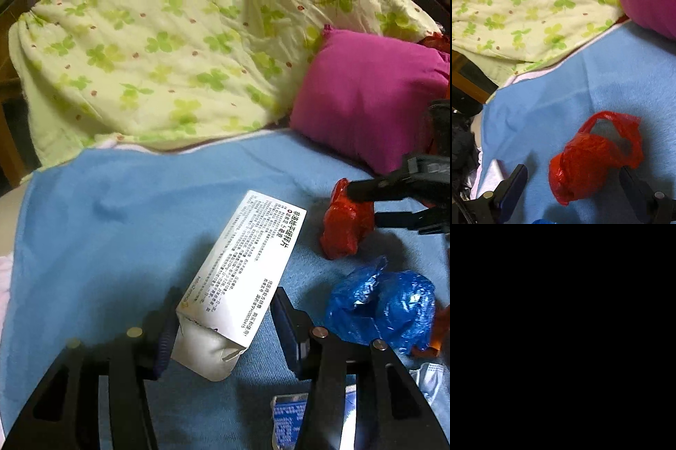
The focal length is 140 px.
I'd like to know which is nearer the camera: the crumpled red plastic bag at (588, 162) or the spot at (476, 99).
The crumpled red plastic bag at (588, 162)
Which is closest to the camera between the spot at (472, 93) and the spot at (645, 32)?
The spot at (645, 32)
how much farther is the spot at (662, 74) compared to the spot at (495, 208)
In inches, please.
4.0 inches
